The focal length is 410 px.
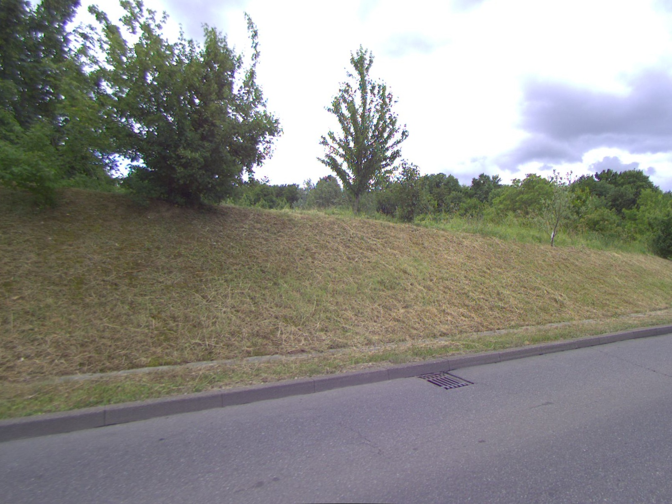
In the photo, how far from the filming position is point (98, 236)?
7.20 m

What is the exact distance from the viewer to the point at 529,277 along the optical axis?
11066 millimetres

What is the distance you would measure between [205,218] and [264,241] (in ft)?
4.31

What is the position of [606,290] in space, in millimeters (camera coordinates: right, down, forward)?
(8052, 1109, 12033)

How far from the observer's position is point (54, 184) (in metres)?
7.01

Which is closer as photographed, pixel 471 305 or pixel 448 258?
pixel 471 305

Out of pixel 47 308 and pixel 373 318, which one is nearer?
pixel 47 308

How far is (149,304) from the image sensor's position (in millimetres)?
6174

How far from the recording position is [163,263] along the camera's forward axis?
7019 millimetres

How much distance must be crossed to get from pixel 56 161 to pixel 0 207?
1.11 m

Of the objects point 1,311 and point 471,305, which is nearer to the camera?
point 1,311

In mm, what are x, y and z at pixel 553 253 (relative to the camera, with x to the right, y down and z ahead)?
(7312, 57, 13655)

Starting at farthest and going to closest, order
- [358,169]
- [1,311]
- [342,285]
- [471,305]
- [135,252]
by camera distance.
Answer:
[358,169] → [471,305] → [342,285] → [135,252] → [1,311]

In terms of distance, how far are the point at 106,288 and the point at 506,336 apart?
6.37 m

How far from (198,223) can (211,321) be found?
9.62 ft

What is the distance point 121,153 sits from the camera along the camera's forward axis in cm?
813

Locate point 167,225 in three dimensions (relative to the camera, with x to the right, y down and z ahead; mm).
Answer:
(-3234, -487, 8076)

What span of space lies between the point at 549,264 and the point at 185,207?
10544 mm

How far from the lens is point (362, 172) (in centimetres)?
1274

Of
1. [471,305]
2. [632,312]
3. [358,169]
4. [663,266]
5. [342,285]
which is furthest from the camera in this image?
[663,266]

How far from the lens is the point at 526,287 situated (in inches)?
412

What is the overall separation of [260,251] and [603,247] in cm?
1484

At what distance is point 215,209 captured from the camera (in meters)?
9.12
